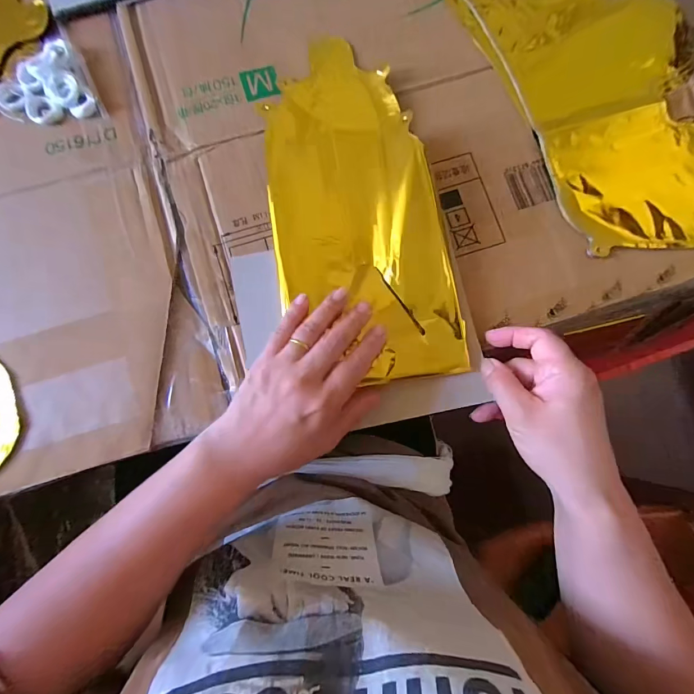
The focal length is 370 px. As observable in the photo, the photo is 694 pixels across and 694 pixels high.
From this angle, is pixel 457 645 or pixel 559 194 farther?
pixel 559 194

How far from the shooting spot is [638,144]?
337 millimetres

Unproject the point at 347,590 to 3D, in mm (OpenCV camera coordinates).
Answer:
(0, 177, 269)

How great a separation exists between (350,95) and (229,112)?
112 mm

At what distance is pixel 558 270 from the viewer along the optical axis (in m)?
0.325

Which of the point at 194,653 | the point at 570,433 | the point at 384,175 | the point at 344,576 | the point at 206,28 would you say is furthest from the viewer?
the point at 206,28

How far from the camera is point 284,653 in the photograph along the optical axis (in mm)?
191

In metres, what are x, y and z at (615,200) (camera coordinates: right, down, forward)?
(0.241, -0.133, 0.335)

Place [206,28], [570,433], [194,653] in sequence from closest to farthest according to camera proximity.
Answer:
[194,653], [570,433], [206,28]

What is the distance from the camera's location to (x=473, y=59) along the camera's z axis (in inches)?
13.80

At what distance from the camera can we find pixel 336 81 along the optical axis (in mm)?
340

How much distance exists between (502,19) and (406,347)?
34.1 cm

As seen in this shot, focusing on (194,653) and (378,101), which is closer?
(194,653)

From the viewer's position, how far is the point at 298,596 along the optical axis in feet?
0.811

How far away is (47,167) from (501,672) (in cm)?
50.3

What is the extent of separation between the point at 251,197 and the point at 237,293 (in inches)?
3.52

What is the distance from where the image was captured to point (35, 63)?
1.061 ft

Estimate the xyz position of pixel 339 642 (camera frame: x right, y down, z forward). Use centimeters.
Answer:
(-0.4, 16.2, 20.2)

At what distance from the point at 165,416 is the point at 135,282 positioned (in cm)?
11.7

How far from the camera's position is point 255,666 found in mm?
183

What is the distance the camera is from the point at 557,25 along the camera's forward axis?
0.358m

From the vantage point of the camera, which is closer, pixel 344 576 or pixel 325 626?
pixel 325 626

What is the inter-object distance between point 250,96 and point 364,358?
0.273m
